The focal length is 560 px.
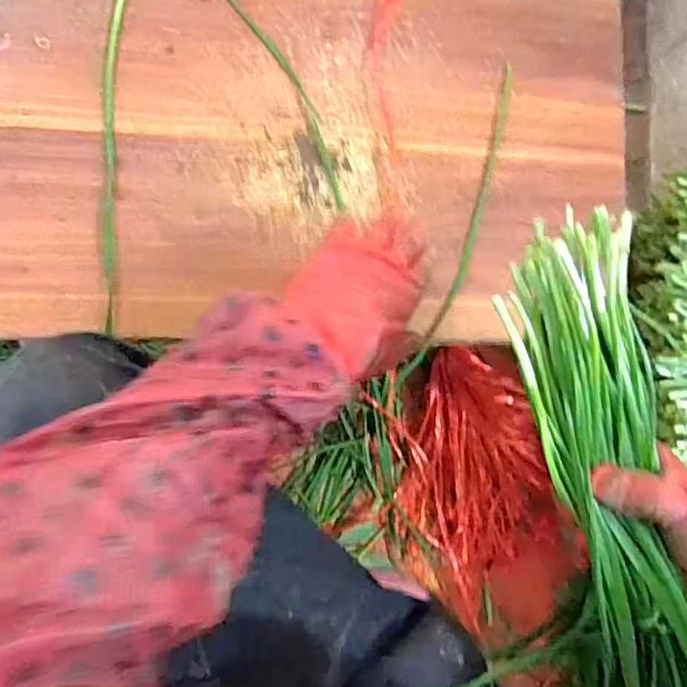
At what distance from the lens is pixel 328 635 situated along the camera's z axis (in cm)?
35.0

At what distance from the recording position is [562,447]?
32.3 cm

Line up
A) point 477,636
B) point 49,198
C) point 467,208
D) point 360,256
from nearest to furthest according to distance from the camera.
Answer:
point 360,256, point 49,198, point 467,208, point 477,636

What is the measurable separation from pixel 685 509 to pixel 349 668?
21.8cm

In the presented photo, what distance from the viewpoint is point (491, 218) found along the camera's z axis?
50.5cm

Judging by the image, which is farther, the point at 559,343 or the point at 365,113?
the point at 365,113

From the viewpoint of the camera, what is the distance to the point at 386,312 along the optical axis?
1.217 ft

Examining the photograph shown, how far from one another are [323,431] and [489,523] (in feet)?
0.830

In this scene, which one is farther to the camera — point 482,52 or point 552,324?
point 482,52

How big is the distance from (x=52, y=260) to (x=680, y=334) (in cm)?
58.9

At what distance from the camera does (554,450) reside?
12.68 inches

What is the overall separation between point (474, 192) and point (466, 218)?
0.99 inches

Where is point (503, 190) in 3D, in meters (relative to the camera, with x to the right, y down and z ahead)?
(0.145, -0.140, 0.507)

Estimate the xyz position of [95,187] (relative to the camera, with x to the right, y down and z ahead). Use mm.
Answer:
(-199, -126, 449)

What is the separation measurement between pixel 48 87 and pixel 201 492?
379 millimetres

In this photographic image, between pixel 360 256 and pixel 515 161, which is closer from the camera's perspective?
pixel 360 256

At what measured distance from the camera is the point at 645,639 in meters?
0.334

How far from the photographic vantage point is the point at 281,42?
18.74 inches

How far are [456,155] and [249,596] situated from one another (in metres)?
0.392

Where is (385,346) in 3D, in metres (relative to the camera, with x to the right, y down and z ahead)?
(0.028, 0.001, 0.373)

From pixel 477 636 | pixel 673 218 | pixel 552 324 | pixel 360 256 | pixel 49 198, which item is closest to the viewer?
pixel 552 324

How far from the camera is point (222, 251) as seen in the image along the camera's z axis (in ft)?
1.537

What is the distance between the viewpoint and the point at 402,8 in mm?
493
